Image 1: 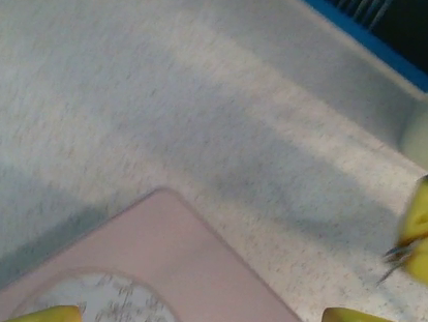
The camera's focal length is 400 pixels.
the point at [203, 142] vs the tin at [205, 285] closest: tin at [205, 285]
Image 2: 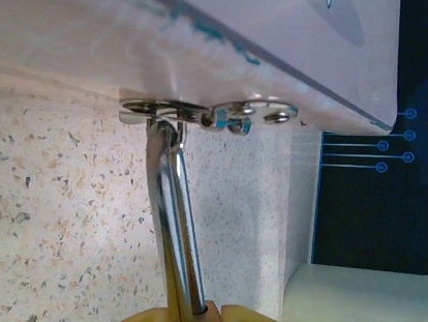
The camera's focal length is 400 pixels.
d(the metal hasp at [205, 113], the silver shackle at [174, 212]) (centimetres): 2.2
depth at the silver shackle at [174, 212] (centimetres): 8.0
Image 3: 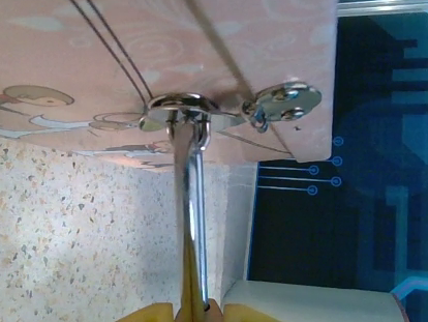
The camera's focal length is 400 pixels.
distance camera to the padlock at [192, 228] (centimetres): 7.6
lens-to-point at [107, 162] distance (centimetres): 21.0
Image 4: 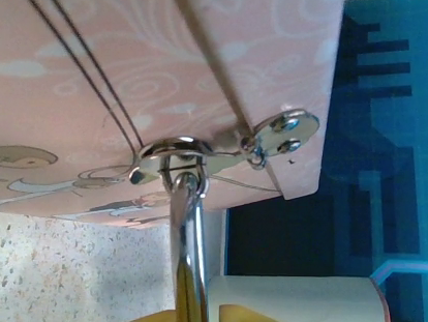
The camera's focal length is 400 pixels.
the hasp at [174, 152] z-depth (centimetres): 7.2
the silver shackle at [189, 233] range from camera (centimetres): 6.7
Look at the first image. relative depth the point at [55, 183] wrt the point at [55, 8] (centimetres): -17.0
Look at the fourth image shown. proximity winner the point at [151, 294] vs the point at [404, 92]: point at [151, 294]
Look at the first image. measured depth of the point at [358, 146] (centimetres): 54.4
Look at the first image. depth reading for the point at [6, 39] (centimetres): 49.9
